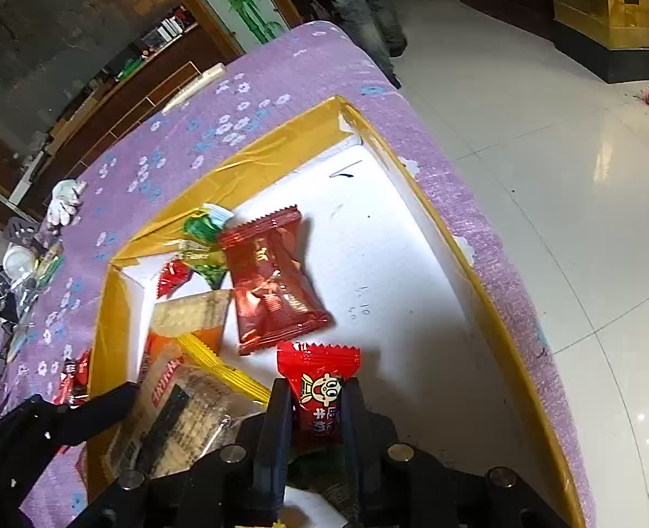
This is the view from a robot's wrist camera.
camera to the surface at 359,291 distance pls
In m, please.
The camera is 0.167m from the surface at 359,291.
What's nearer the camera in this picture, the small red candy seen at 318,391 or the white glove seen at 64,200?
The small red candy sits closer.
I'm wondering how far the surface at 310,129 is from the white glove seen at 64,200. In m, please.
Around 0.622m, point to point.
